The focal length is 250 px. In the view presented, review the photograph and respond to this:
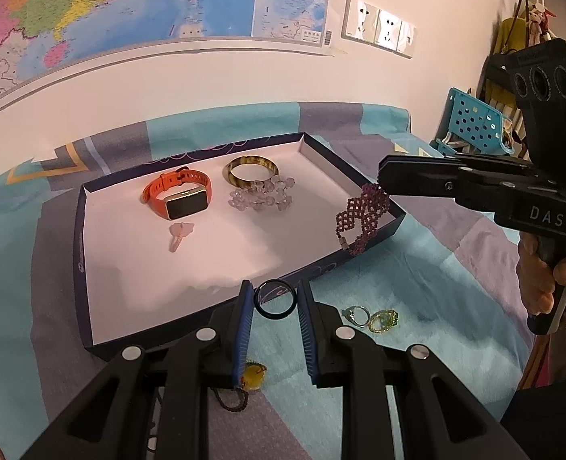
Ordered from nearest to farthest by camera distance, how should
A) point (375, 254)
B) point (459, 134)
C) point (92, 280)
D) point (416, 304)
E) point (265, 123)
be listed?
point (92, 280) → point (416, 304) → point (375, 254) → point (265, 123) → point (459, 134)

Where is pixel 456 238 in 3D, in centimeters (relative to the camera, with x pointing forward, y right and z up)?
(26.6, 22.7, -1.2)

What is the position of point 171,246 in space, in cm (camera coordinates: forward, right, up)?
(20.1, -9.7, -1.5)

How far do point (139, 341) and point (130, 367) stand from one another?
8.5 centimetres

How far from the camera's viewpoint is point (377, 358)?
0.066 meters

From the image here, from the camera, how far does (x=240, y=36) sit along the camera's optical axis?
0.885 feet

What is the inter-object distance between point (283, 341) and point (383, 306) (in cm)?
9.1

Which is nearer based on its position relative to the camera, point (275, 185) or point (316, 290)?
point (316, 290)

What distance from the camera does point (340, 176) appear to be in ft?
0.984

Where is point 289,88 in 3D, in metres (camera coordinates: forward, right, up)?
(0.373, 0.013, 0.240)

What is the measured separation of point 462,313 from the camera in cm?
19.1

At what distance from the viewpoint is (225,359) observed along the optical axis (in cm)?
7.1

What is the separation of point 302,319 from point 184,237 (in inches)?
6.00

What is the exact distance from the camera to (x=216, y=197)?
25.4 centimetres

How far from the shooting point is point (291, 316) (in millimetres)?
178

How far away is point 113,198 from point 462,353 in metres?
0.387

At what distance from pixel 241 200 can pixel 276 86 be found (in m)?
0.238

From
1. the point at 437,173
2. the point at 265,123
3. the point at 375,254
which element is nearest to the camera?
the point at 437,173

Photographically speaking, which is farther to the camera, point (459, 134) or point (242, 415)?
point (459, 134)

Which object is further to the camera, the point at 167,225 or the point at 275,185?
the point at 275,185

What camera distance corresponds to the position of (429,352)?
6.4 centimetres

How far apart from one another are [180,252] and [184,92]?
23.7 cm

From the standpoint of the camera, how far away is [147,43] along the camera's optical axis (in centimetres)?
21.2
